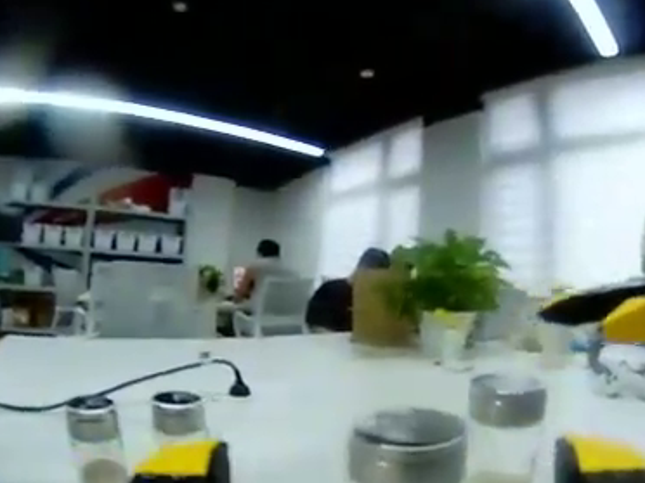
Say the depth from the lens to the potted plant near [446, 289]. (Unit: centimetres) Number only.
96.9
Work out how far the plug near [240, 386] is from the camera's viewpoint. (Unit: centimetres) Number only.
54.6
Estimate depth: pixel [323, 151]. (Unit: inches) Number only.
174.1
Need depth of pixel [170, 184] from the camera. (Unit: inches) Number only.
198.3
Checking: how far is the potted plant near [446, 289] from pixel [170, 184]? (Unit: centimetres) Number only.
494.9
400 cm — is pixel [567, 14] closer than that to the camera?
Yes
